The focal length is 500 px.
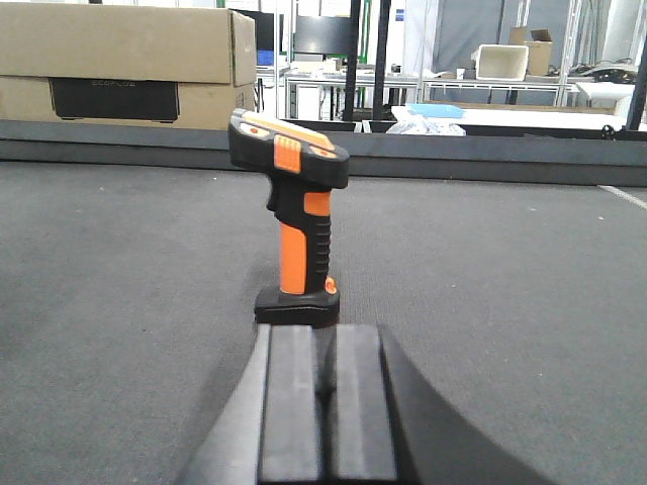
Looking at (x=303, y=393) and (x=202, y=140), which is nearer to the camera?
(x=303, y=393)

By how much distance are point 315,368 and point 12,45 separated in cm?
108.9

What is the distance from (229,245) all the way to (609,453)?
444 millimetres

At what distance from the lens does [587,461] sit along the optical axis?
31.1 centimetres

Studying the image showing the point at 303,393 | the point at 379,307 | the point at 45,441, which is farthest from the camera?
the point at 379,307

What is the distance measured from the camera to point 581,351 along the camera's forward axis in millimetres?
424

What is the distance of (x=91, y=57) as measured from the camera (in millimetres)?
950

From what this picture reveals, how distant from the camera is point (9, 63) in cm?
95.4

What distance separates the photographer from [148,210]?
29.13 inches

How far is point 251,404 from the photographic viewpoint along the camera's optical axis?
9.0 centimetres

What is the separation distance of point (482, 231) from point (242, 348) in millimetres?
413

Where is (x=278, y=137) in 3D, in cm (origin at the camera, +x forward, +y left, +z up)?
(38.7, 3.6, 6.9)

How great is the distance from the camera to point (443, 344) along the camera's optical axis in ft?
1.408

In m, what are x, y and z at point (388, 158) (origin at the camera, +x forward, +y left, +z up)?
(0.968, -0.124, 0.133)

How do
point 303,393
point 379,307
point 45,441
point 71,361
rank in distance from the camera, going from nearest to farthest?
1. point 303,393
2. point 45,441
3. point 71,361
4. point 379,307

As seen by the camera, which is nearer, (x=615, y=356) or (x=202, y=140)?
(x=615, y=356)

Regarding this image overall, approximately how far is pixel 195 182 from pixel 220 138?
123mm

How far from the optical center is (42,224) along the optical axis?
67.4cm

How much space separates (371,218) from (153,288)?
1.117 feet

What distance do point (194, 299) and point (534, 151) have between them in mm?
718

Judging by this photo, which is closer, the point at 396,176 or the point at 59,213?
the point at 59,213

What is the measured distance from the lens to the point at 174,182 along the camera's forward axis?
89.0cm

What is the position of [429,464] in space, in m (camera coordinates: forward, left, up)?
(0.069, -0.014, -0.032)
